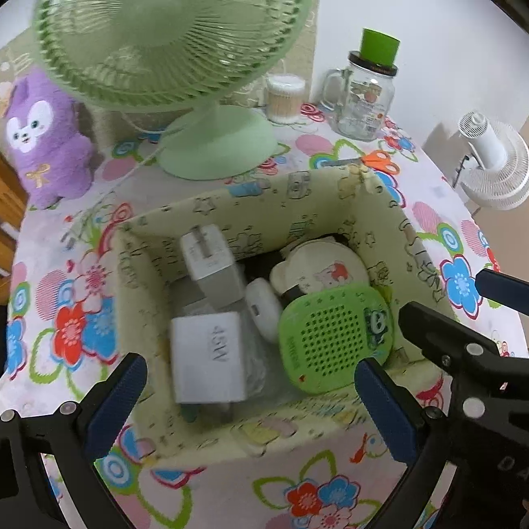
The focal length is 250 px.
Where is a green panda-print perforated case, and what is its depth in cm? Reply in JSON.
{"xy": [331, 329], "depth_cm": 16.6}
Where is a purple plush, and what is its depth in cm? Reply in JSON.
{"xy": [60, 147], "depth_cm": 22.2}
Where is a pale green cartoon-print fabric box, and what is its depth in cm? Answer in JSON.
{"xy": [259, 217], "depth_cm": 17.6}
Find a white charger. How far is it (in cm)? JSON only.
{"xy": [209, 258], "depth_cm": 15.1}
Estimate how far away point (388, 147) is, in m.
0.32
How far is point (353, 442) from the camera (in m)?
0.17
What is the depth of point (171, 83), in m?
0.14
